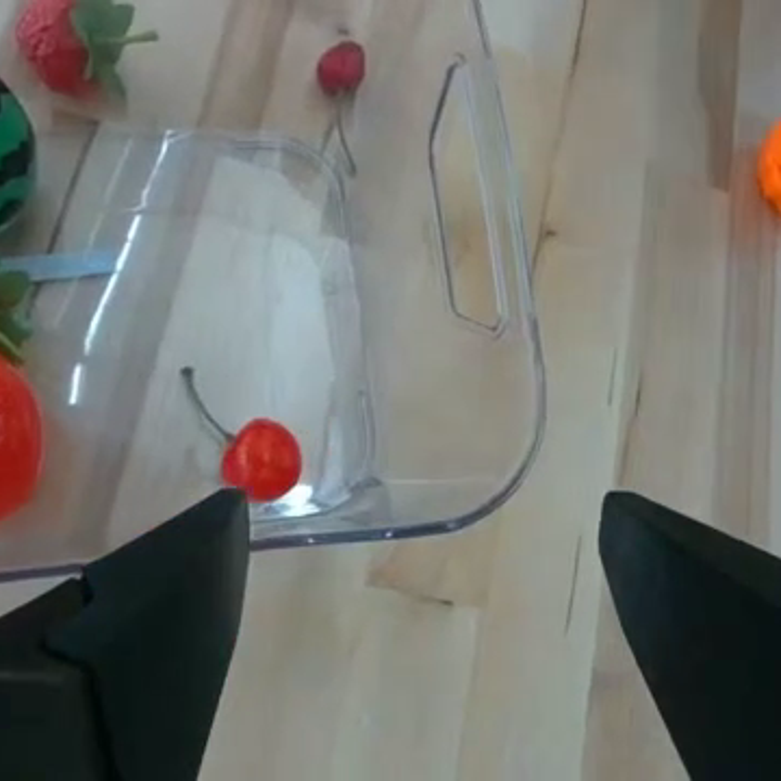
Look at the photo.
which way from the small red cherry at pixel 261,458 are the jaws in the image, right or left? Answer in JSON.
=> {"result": "right"}
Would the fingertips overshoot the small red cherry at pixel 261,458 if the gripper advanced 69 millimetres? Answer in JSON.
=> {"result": false}
